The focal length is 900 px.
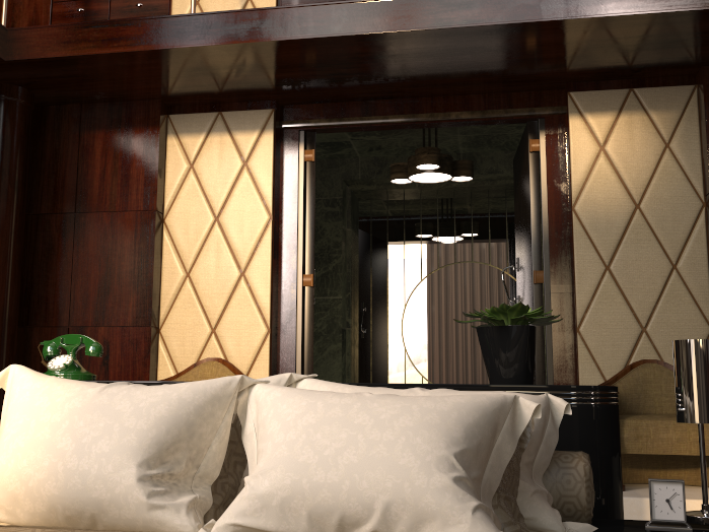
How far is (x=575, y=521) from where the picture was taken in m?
1.92

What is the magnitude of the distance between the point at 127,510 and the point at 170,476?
97 mm

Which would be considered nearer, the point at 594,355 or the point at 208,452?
the point at 208,452

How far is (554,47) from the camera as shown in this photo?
4101 mm

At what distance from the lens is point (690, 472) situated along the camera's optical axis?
405 cm

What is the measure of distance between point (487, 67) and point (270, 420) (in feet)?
10.2

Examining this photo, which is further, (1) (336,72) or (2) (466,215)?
(2) (466,215)

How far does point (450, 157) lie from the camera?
17.7ft

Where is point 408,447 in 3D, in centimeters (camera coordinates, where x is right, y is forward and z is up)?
(9, 146, -29)

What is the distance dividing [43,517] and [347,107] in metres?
3.56

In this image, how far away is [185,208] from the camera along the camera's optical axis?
4726mm

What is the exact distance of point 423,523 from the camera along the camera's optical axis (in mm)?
1406

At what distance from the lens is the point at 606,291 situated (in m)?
4.34

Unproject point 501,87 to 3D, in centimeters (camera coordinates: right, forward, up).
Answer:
(75, 462, 91)

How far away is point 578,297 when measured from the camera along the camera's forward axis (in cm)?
436

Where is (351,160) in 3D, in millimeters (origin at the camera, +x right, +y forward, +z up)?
(-23, 6293, 735)

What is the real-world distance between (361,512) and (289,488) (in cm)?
12

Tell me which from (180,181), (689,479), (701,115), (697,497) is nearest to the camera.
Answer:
(697,497)

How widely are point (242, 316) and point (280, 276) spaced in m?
0.30

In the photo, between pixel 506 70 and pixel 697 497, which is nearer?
pixel 697 497

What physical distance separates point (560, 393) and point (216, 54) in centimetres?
262

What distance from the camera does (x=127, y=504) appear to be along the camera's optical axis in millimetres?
1497

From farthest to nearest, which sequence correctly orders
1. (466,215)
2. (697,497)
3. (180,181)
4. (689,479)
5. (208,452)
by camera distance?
(466,215), (180,181), (689,479), (697,497), (208,452)
